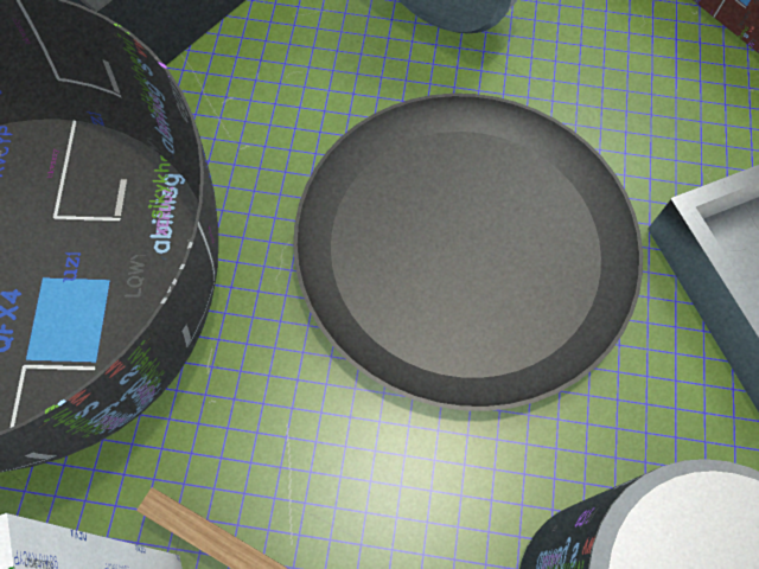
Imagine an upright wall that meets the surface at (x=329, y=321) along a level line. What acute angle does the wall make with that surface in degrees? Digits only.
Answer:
56
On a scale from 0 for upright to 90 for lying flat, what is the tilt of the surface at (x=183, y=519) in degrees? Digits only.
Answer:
90
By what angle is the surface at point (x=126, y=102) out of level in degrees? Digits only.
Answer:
80
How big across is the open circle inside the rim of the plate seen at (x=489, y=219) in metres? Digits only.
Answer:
0.156
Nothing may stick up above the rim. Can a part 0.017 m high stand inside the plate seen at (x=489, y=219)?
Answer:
no
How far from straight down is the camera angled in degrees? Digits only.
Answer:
22
